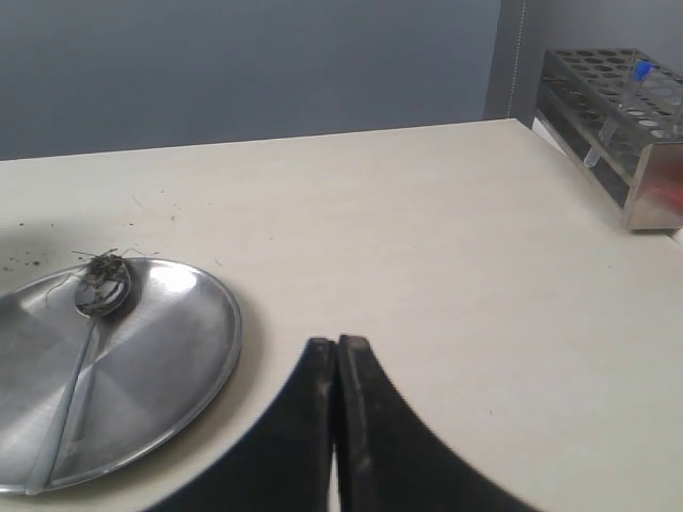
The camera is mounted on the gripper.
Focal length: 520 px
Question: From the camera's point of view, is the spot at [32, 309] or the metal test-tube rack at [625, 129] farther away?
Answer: In this photo, of the metal test-tube rack at [625, 129] and the spot at [32, 309], the more distant one is the metal test-tube rack at [625, 129].

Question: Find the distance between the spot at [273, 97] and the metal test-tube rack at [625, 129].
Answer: A string stretched from the spot at [273, 97] to the metal test-tube rack at [625, 129] would measure 65.1 cm.

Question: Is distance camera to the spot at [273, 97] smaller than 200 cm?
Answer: yep

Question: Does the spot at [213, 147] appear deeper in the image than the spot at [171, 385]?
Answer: yep

